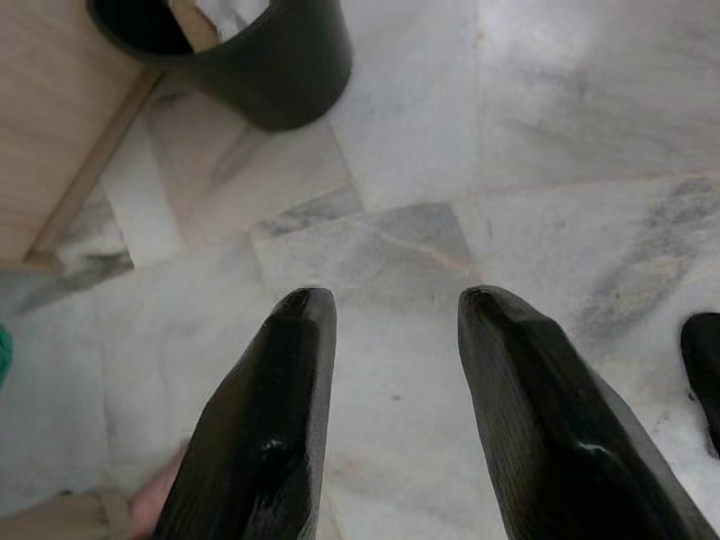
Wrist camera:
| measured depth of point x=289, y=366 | 6.6 cm |
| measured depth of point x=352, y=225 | 70.6 cm |
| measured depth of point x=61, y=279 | 85.3 cm |
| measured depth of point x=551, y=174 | 63.8 cm |
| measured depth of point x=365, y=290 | 69.1 cm |
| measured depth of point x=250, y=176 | 76.9 cm |
